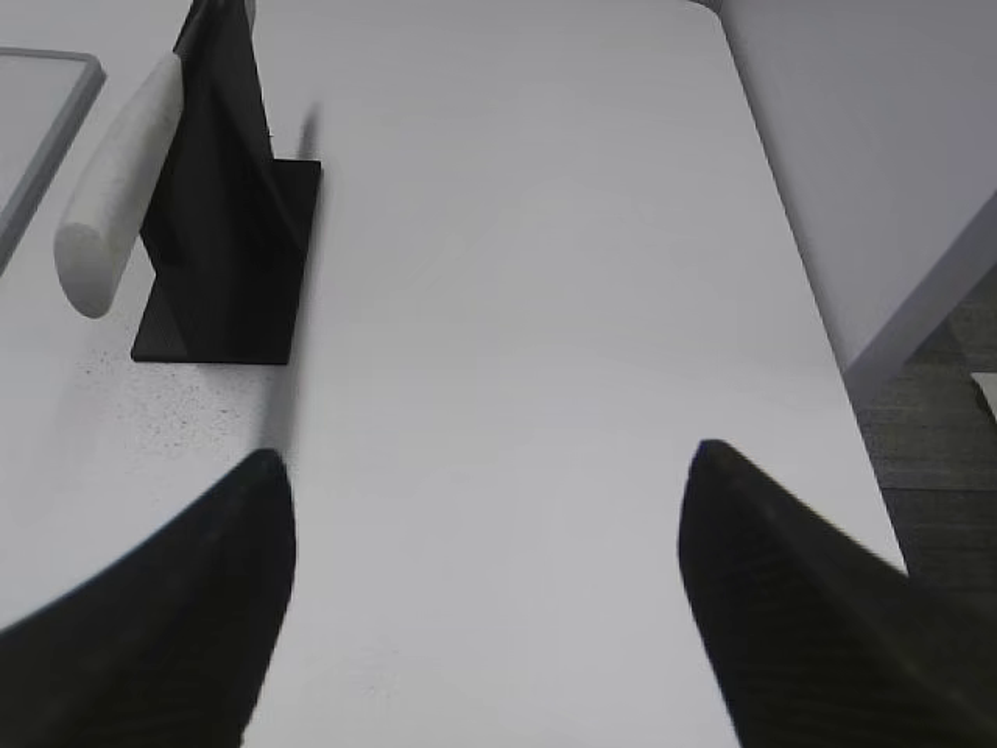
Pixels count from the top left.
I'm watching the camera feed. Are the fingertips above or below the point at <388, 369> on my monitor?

below

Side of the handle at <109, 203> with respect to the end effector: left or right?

left

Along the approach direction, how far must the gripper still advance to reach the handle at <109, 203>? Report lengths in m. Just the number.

0.160

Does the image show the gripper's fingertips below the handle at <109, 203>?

yes

